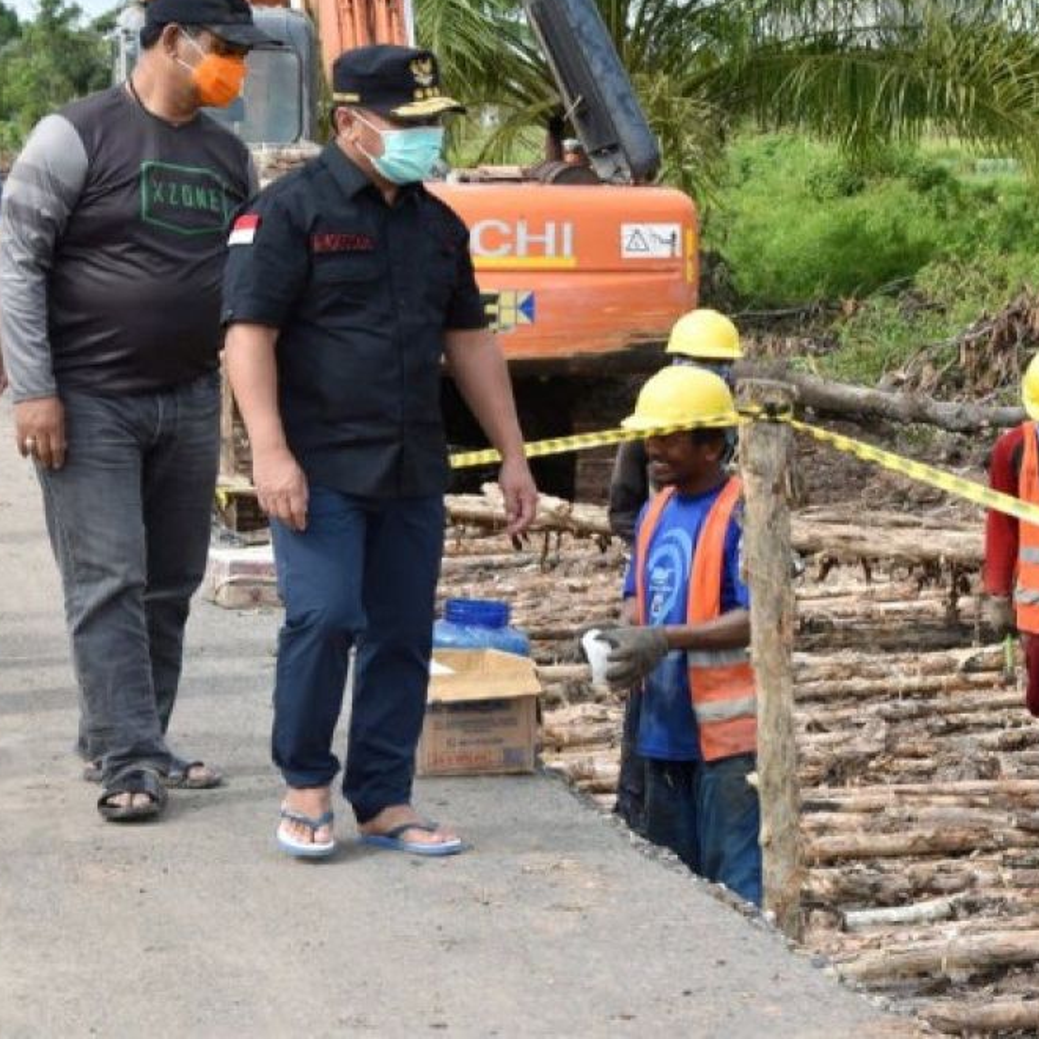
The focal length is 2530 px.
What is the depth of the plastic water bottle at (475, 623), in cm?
784.4
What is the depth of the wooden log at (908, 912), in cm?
703.1
